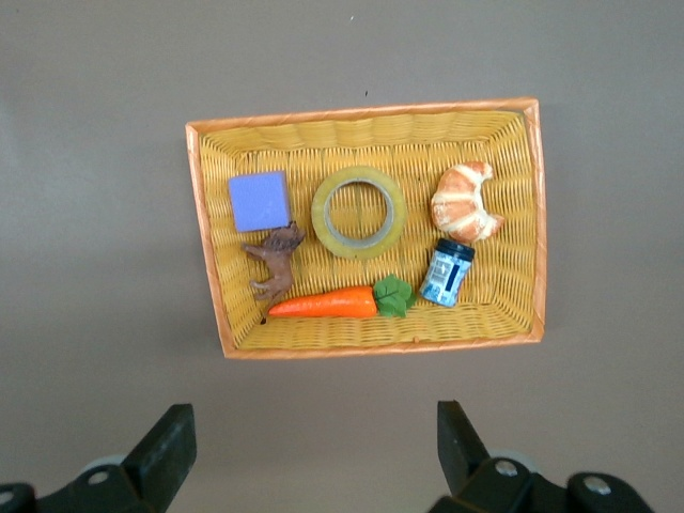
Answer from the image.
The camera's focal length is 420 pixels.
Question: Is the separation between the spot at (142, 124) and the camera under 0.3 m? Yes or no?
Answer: No.

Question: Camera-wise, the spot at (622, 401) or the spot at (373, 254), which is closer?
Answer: The spot at (373, 254).

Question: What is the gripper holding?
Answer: Nothing, it's open and empty.

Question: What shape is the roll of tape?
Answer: The roll of tape is a round ring with a hole in the middle.

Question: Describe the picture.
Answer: A rectangular wicker basket on a grey surface holds a blue-purple block, a roll of tape, a croissant, a brown toy animal, a carrot and a small blue container with a dark lid, with an open black gripper at the bottom of the view.

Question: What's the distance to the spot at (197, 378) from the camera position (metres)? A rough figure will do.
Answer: 0.58 m.

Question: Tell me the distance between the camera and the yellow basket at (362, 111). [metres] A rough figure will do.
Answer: 0.45 m.

